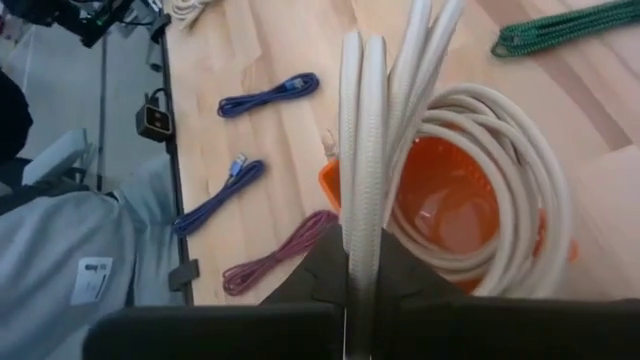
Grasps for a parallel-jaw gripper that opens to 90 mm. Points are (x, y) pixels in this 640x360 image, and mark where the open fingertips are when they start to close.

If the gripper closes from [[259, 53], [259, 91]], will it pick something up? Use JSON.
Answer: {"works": false, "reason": "misses"}

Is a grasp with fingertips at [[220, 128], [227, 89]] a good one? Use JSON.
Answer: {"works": false, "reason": "off_balance"}

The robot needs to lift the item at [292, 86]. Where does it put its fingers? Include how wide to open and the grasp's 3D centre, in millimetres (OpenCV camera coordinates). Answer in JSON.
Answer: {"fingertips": [[265, 111], [267, 87]], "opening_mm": 36, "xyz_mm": [-69, -112, 437]}

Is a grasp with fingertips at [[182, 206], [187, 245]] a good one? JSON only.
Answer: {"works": false, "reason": "off_balance"}

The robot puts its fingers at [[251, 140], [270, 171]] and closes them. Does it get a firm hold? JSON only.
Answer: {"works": false, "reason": "slips"}

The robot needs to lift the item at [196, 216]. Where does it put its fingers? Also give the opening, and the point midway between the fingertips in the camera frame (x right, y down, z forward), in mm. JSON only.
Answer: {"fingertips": [[215, 182], [229, 215]], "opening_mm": 58, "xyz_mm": [-128, 22, 436]}

